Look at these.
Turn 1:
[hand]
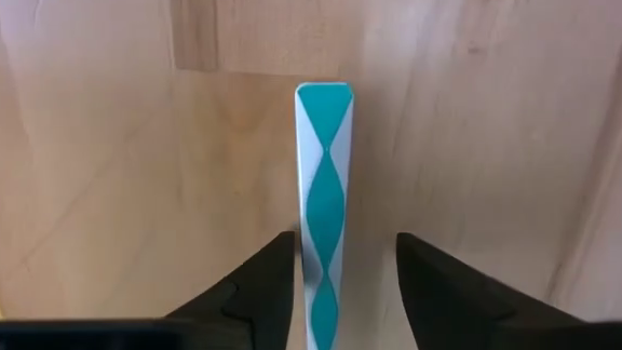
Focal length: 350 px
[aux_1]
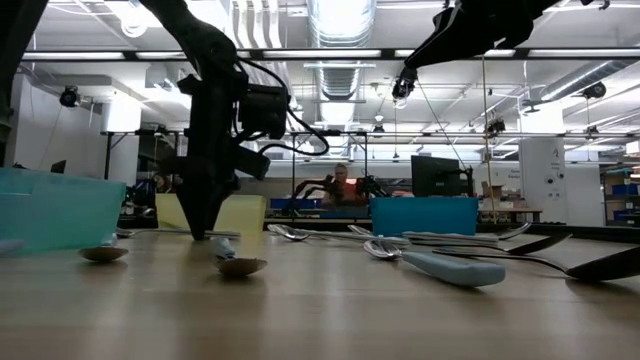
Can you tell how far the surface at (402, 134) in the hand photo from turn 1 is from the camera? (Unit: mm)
about 97 millimetres

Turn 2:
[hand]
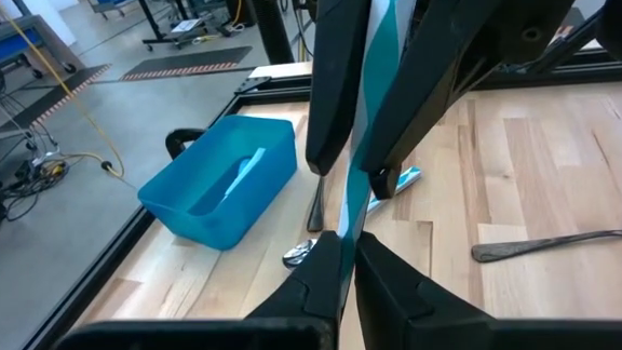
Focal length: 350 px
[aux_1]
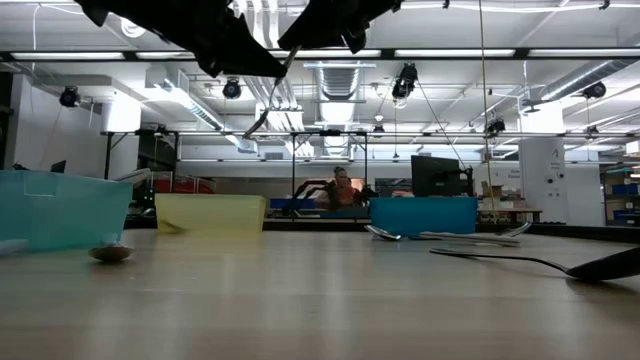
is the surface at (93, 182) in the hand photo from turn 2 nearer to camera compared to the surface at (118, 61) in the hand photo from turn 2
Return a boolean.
true

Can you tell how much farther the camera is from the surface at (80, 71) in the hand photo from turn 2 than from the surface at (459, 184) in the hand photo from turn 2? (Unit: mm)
about 3774 millimetres

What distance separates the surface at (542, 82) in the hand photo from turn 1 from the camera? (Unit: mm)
about 91 millimetres

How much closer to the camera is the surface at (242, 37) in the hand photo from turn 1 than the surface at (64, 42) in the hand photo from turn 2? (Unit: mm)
3949 millimetres

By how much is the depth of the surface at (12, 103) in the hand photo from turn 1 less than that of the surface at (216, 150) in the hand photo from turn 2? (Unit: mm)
411 millimetres

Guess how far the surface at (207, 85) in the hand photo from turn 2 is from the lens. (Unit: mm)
about 3018 millimetres

